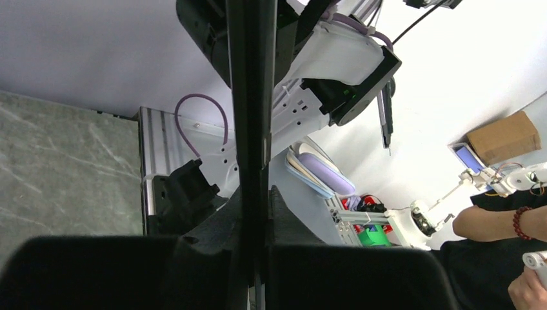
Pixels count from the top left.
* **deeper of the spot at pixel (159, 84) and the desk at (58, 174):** The spot at pixel (159, 84)
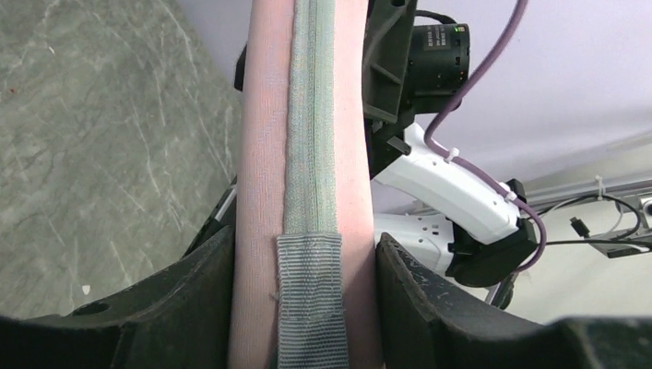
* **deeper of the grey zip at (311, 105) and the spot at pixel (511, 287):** The spot at pixel (511, 287)
